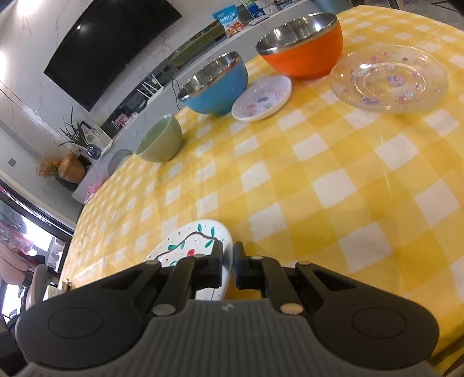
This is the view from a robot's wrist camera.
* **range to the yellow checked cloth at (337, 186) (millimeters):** 150
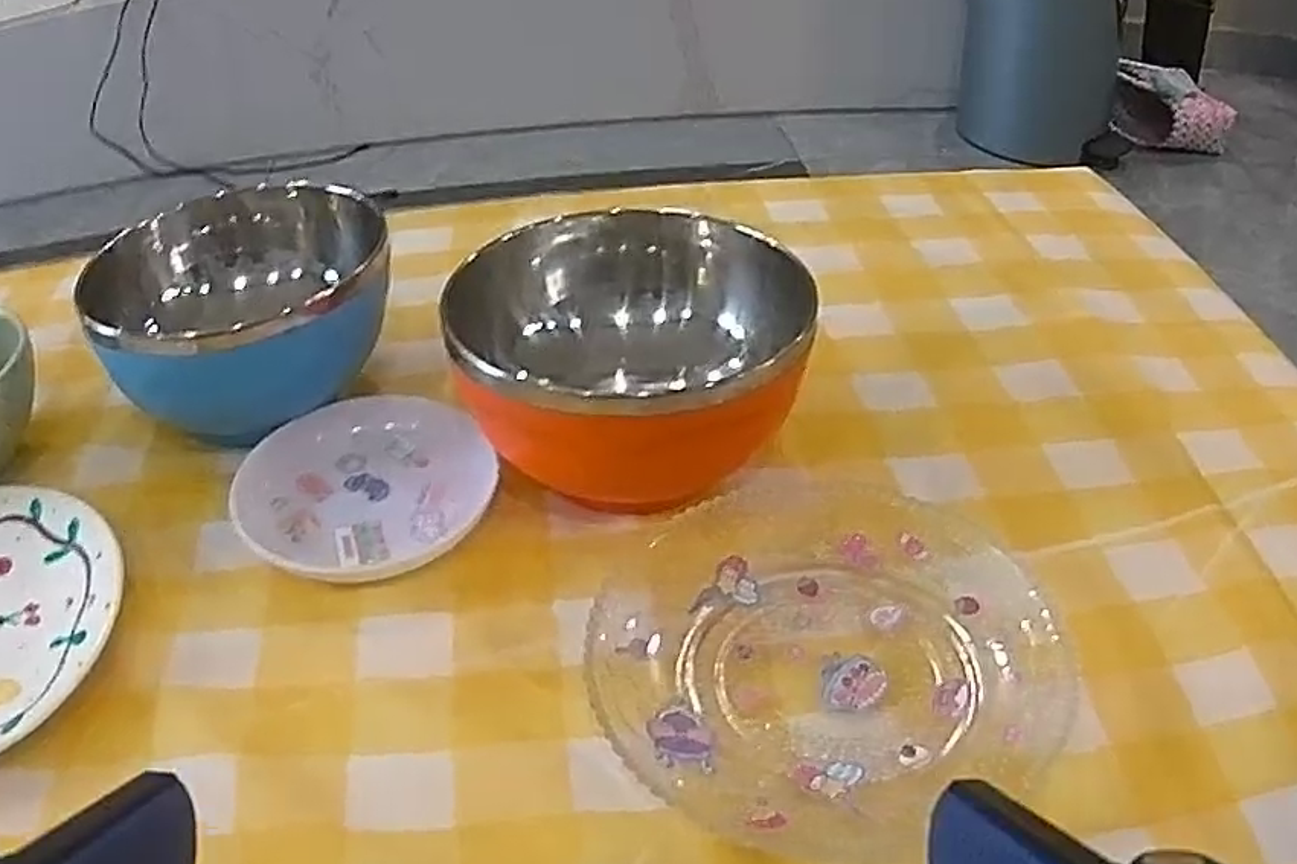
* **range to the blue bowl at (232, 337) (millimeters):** 361
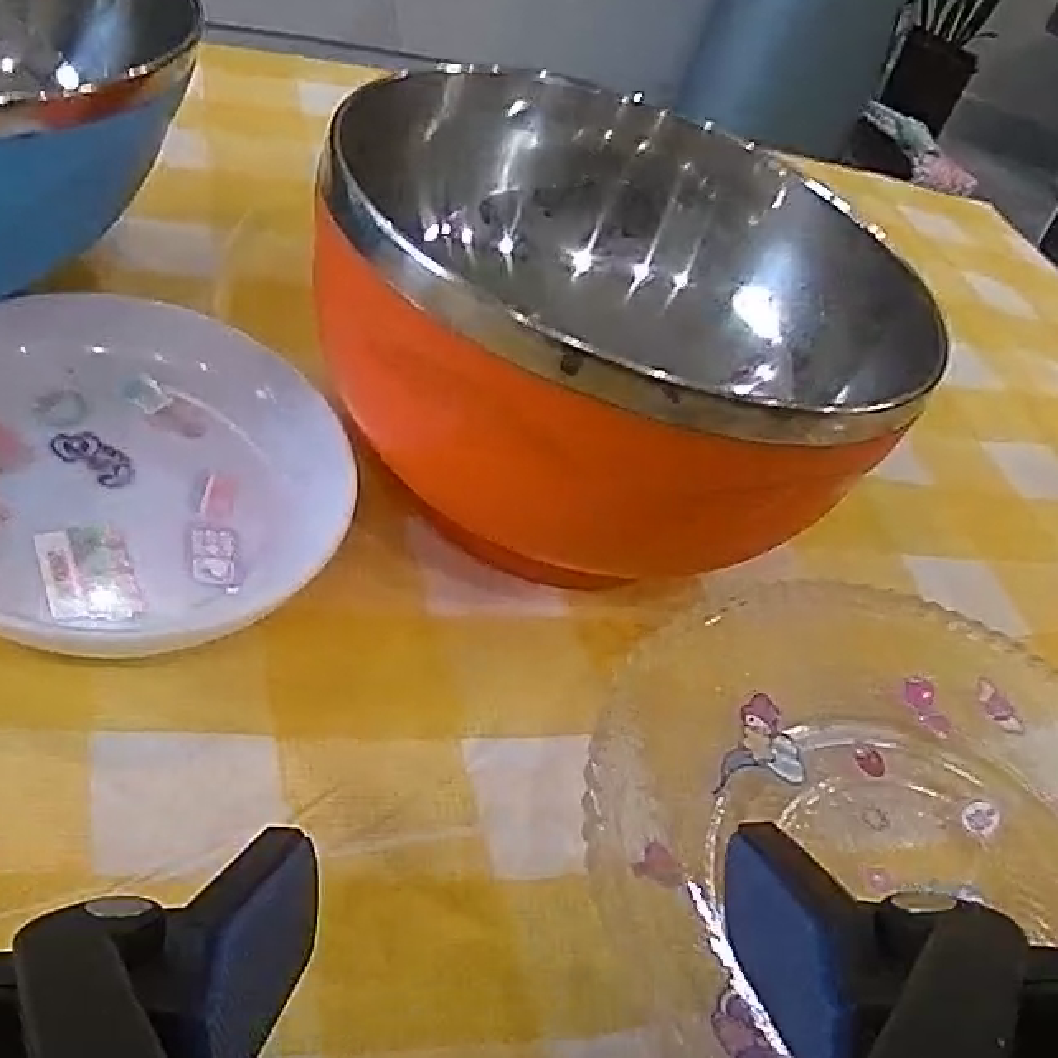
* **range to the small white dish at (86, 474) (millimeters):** 217
